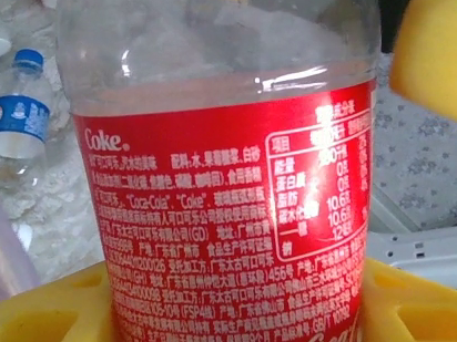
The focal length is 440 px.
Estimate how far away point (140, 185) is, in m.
0.062
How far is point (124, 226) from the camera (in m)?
0.065
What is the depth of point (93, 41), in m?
0.066
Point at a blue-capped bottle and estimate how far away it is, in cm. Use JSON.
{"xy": [18, 117], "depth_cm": 41.6}
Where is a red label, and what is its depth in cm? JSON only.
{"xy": [232, 208], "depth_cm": 5.9}
